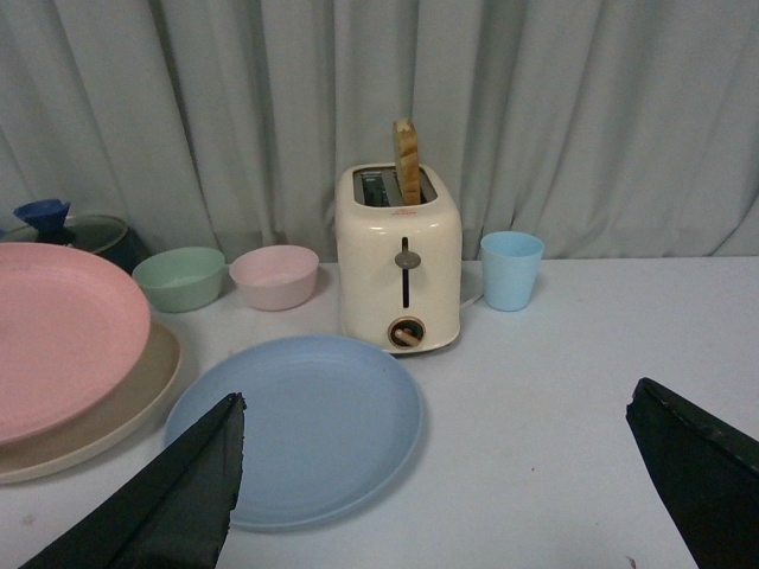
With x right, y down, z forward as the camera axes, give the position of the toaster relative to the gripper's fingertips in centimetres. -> (1.0, -5.9, 35.4)
